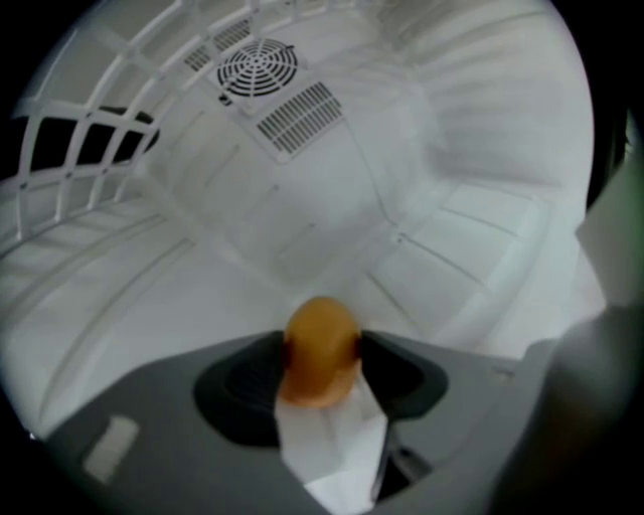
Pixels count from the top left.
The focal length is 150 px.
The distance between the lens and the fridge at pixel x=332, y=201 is sixteen centimetres.
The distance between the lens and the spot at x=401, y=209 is nineteen centimetres.
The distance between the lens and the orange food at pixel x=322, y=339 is nine centimetres.
